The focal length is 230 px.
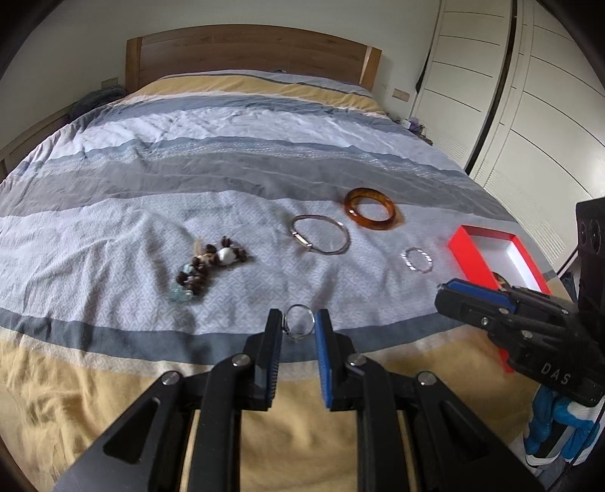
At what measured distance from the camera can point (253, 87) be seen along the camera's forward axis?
95.3cm

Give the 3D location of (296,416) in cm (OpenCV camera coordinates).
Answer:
(-0.2, 10.3, 12.2)

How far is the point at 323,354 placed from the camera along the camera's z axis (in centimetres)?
8.5

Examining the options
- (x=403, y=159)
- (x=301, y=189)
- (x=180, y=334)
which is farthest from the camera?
(x=403, y=159)

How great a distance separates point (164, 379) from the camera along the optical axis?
64mm

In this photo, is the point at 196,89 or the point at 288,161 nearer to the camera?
the point at 288,161

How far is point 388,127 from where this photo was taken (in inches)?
34.73

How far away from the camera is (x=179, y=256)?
19.3 centimetres

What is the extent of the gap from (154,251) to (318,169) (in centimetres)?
28.5

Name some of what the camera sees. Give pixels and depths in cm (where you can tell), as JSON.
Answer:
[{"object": "beaded bracelet", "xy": [196, 265]}, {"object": "bed", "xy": [113, 235], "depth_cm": 19.1}, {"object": "twisted silver bangle", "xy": [417, 259]}, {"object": "thin silver ring", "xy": [299, 321]}, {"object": "red box", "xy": [469, 253], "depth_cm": 24.1}, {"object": "amber bangle", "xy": [369, 209]}]

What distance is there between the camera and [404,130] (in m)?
0.905

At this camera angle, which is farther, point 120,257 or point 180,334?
point 120,257

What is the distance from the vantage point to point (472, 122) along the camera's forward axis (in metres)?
1.047

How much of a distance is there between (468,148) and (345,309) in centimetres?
165.5

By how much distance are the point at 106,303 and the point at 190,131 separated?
1.535 ft

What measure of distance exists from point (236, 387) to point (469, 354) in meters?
0.223

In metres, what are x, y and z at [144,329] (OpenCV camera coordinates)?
(-0.115, 0.056, 0.139)

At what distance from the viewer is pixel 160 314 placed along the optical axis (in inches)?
5.94
